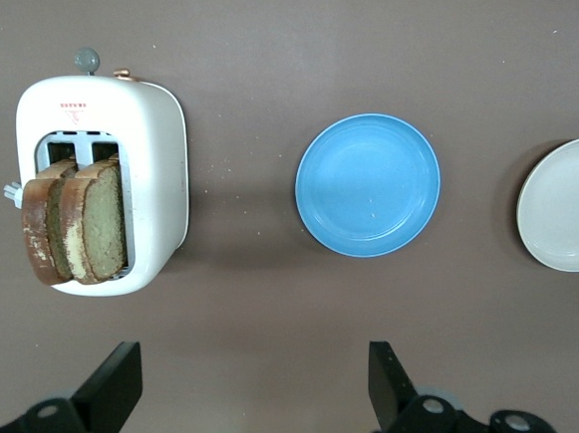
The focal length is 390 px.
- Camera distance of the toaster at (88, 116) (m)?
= 0.36
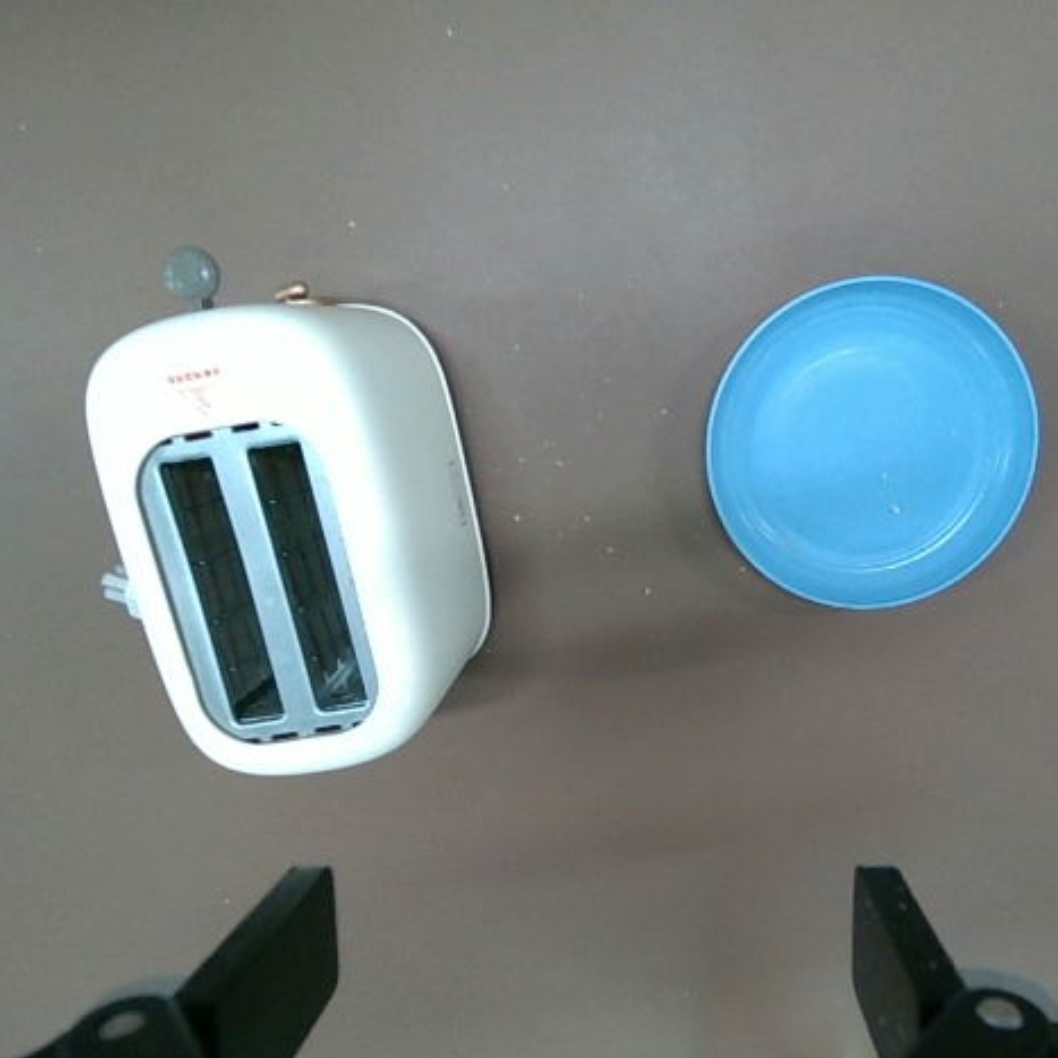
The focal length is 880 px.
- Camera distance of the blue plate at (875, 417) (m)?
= 0.54
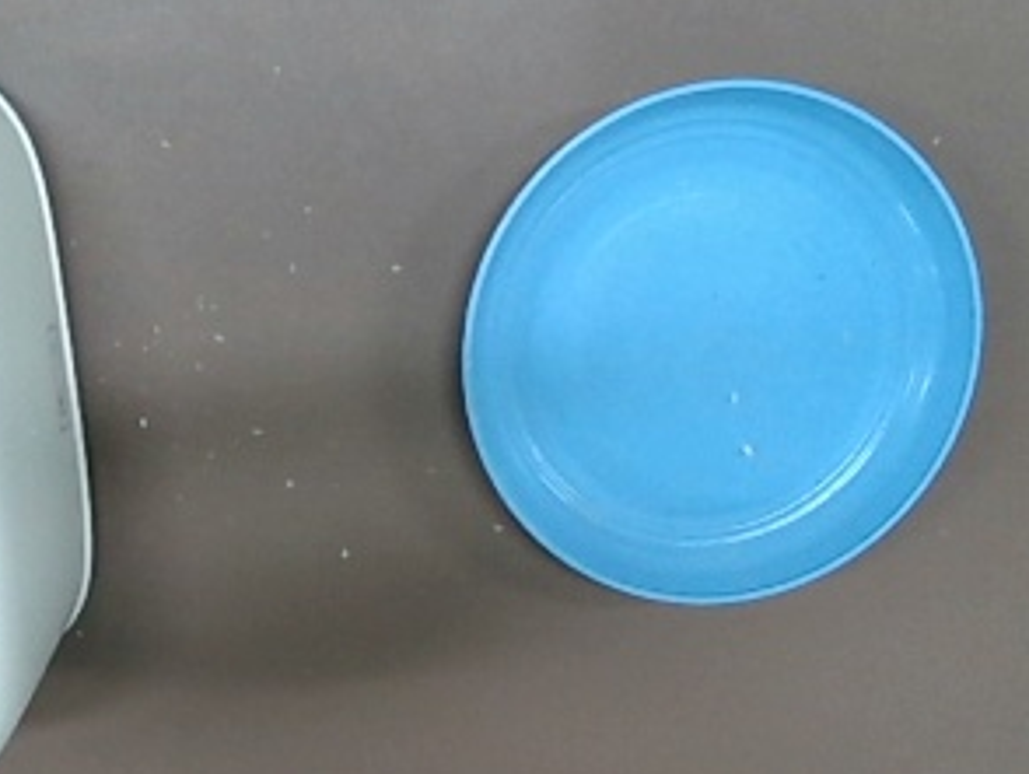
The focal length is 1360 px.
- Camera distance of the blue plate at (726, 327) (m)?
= 0.53
